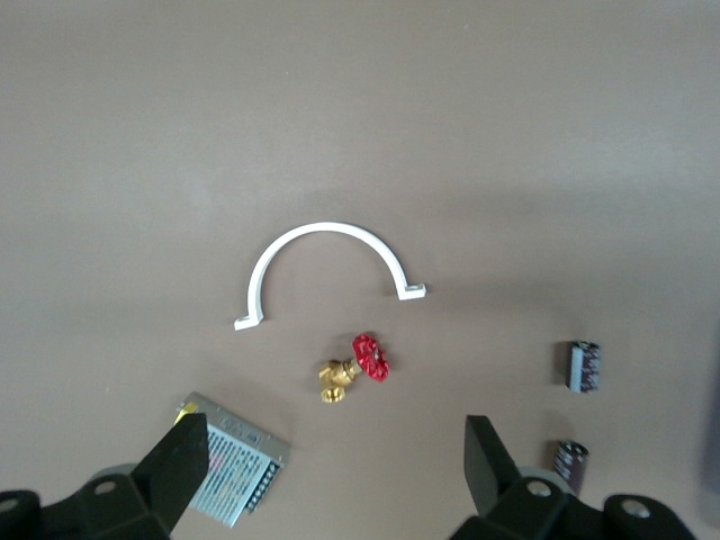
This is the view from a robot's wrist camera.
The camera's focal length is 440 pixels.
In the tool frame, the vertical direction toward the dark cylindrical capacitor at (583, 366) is down.
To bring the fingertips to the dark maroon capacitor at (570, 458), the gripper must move 229 millimeters right, 157 millimeters down and 280 millimeters forward.
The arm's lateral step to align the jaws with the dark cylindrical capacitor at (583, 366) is 231 millimeters right.
